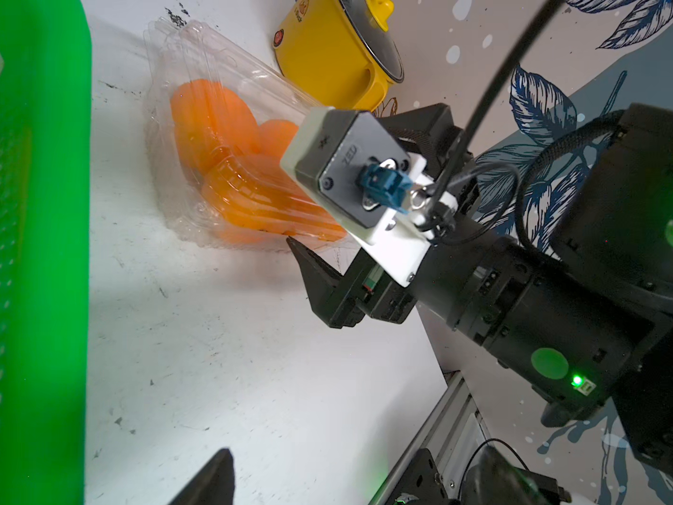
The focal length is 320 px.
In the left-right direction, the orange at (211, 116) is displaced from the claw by 10.7 cm left.
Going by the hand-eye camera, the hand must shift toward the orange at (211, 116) up.
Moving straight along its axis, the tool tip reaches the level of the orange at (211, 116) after 20.6 cm.
